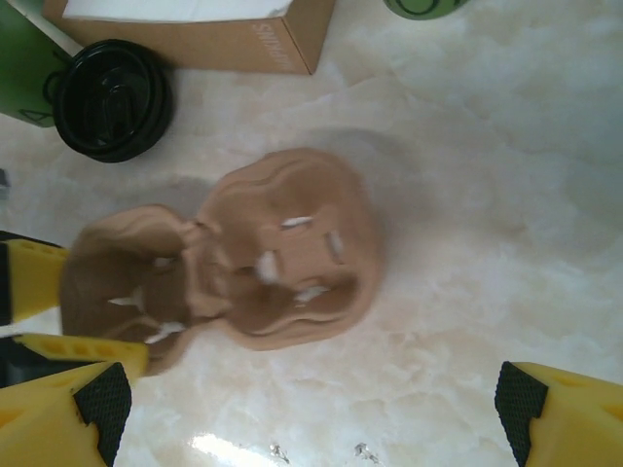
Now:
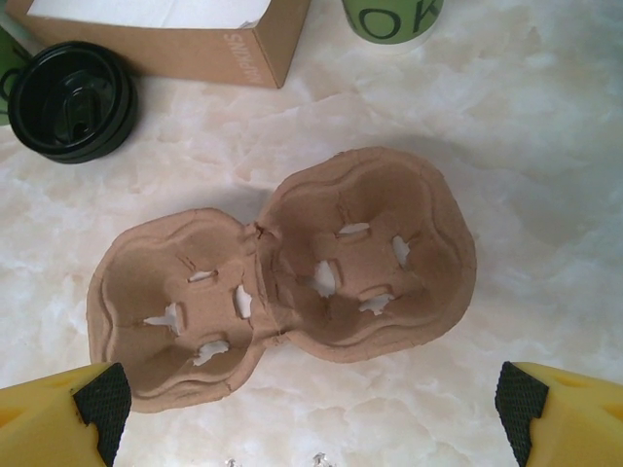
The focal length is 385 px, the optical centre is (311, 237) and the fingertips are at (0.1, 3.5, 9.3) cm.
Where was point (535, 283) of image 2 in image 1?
[589, 278]
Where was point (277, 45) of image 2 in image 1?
[308, 30]
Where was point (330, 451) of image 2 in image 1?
[371, 442]
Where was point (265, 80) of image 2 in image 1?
[296, 67]
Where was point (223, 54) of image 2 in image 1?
[253, 44]
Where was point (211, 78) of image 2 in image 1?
[243, 68]
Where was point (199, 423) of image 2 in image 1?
[245, 410]
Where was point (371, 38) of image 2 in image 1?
[407, 15]
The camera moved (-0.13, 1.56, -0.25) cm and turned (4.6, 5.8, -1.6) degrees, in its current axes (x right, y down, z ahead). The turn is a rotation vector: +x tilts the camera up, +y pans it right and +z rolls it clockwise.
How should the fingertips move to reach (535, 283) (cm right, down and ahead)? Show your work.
Match in image 1: (589, 278)
Lens distortion: small
With the camera's turn undone = (589, 278) rotated by (-4.6, -5.8, 1.6) degrees = (535, 313)
Parallax in y = 313 - 283 = 30 px
Pixels from centre = 313 - 237 = 76 px
Depth = (focal length · move down - pixels from centre · move ahead) / parallax = (385 · 1.56 - 76 · (-0.25)) / 30 = (600.6 - (-19)) / 30 = 619.6 / 30 = 20.7 cm
Right of the camera ≈ 12.2 cm
Down from the camera ≈ 2.5 cm
Offset = (right, down, depth) - fingertips = (12.2, 2.5, 20.7) - (0.1, 3.5, 9.3) = (12.1, -1.0, 11.4) cm
Is that point where the fingertips would close? no
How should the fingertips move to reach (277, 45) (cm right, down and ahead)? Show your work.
Match in image 1: (308, 30)
Lens distortion: small
With the camera's turn undone = (308, 30) rotated by (-4.6, -5.8, 1.6) degrees = (275, 67)
Parallax in y = 67 - 45 = 22 px
Pixels from centre = 67 - 237 = -170 px
Depth = (focal length · move down - pixels from centre · move ahead) / parallax = (385 · 1.56 - (-170) · (-0.25)) / 22 = (600.6 - 42.5) / 22 = 558.1 / 22 = 25.4 cm
Right of the camera = (x - centre x) · depth / focal length = (277 - 311) · 25.4 / 385 = -2.2 cm
Down from the camera = (y - centre y) · depth / focal length = (45 - 237) · 25.4 / 385 = -12.7 cm
Offset = (right, down, depth) - fingertips = (-2.2, -12.7, 25.4) - (0.1, 3.5, 9.3) = (-2.3, -16.2, 16.1) cm
Is that point where the fingertips would close? no
